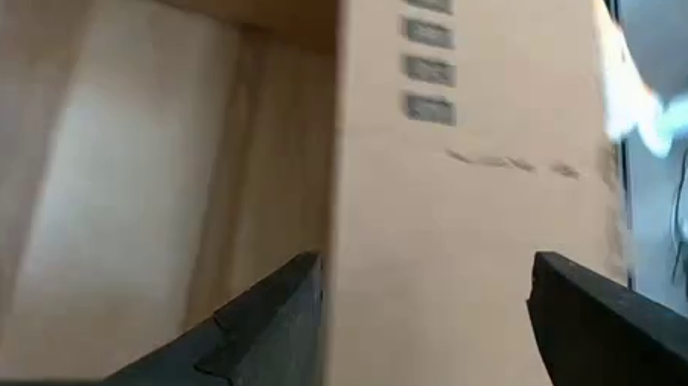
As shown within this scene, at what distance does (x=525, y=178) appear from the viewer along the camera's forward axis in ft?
0.502

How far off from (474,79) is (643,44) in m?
2.715

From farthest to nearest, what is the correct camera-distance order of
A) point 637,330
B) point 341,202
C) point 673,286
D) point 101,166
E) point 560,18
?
point 673,286 → point 101,166 → point 560,18 → point 341,202 → point 637,330

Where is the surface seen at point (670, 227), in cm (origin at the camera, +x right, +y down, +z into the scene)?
(155.2, 16.3, 221.4)

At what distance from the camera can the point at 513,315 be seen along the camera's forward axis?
5.55 inches

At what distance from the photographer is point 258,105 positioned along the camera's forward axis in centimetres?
27.5

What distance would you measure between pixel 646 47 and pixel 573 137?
2.712 m

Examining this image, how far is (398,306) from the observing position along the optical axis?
0.132 meters

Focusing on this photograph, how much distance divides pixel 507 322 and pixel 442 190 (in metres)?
0.043

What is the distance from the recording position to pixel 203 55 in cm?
26.4

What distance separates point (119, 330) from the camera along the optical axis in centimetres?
22.3

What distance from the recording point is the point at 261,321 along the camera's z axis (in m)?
0.073

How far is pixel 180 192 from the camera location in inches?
9.68

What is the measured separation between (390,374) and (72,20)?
216 mm

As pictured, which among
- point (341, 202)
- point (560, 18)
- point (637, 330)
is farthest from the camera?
point (560, 18)

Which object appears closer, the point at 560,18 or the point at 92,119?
the point at 560,18

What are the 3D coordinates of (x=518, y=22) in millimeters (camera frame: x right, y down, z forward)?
(61, -60, 168)

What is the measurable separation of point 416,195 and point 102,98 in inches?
6.63

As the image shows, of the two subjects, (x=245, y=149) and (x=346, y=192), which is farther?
(x=245, y=149)

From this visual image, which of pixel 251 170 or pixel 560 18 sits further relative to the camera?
pixel 251 170

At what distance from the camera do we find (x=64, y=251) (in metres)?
0.218

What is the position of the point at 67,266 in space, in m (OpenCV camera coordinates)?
(-0.116, 0.031, 0.217)

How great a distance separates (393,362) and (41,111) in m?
0.189
